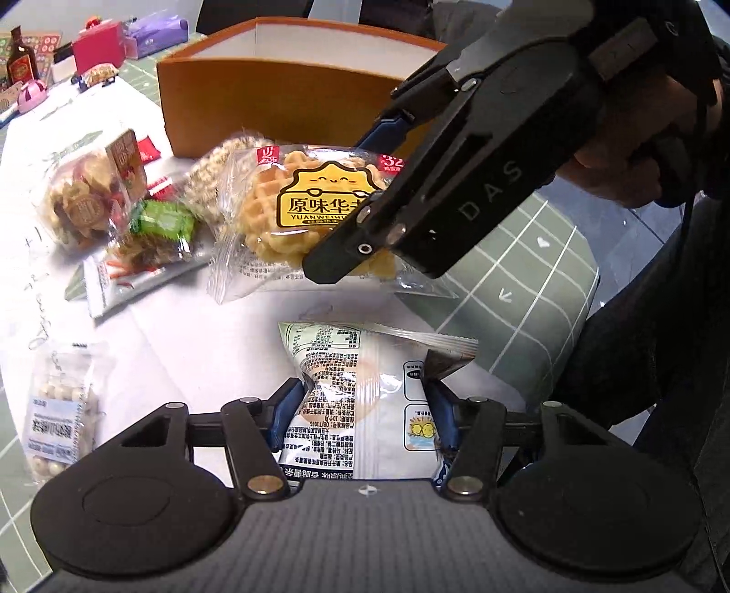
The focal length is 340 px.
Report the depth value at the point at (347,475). roughly 10cm
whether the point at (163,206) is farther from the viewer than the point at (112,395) yes
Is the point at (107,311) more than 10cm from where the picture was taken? yes
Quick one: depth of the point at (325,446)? roughly 11cm
